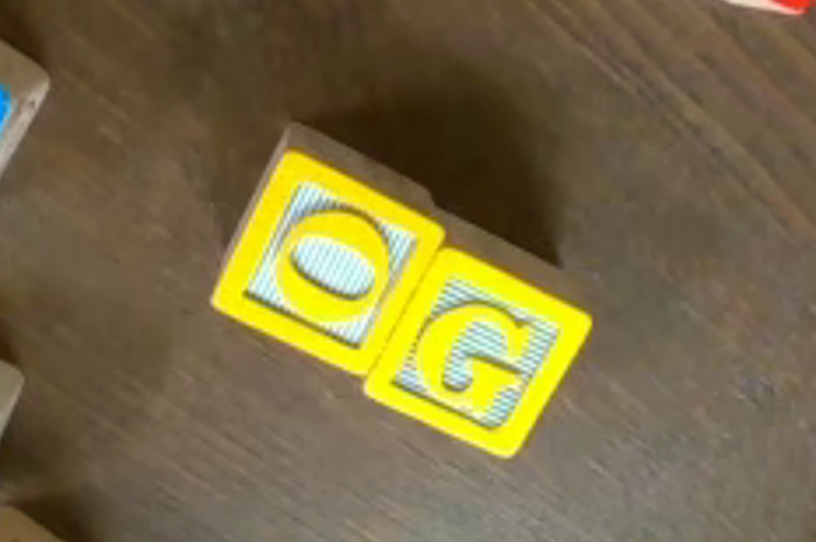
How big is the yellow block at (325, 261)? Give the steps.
Real size ≈ 3.3 cm
Edges: (287, 339), (373, 167)
Size in pixels = √((373 - 287)² + (339 - 167)²) = 192 px
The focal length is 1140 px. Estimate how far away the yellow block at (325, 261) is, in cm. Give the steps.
Distance from the camera = focal length · real size / size in pixels = 1140 · 3.3 / 192 = 19.6 cm
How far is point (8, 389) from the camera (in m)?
0.22
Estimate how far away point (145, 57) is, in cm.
20.7
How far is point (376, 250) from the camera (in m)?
0.19
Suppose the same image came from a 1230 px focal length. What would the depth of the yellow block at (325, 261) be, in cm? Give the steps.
Distance from the camera = focal length · real size / size in pixels = 1230 · 3.3 / 192 = 21.1 cm
